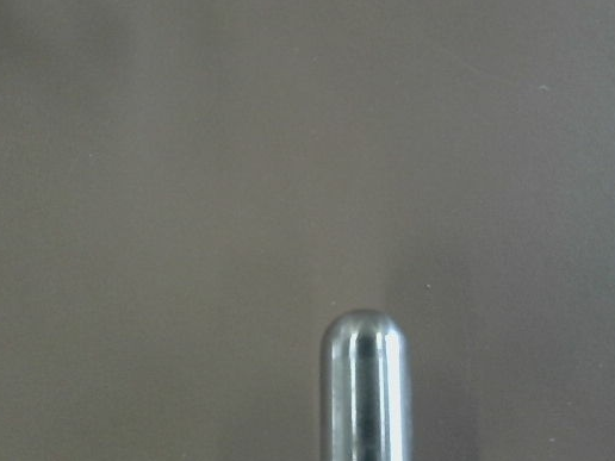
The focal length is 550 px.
Prompt: Estimate the distance between the camera and pixel 98,194. Tell me briefly.
Response: That's 19.7cm.

Prompt: Roughly how far is pixel 497,250 from pixel 483,346 in the actual scene? Tell me briefly.
Response: That's roughly 3.3cm.

Prompt: How far is pixel 204,128 from where the picture was taken? Tell me briefly.
Response: Around 20.0cm.

Prompt: Give the depth of pixel 497,250 relative to the camera. Tell me briefly.
Response: The depth is 19.0cm.

Prompt: Please tell me the depth of pixel 483,346 as seen from the camera. Tell me briefly.
Response: Roughly 18.4cm from the viewpoint.

Prompt: From the camera, how far is pixel 372,217? Tell me briefly.
Response: That's 19.3cm.

Prompt: What is the direct line distance between pixel 29,200 and pixel 98,194? Tell me briefly.
Response: Best guess: 2.4cm.

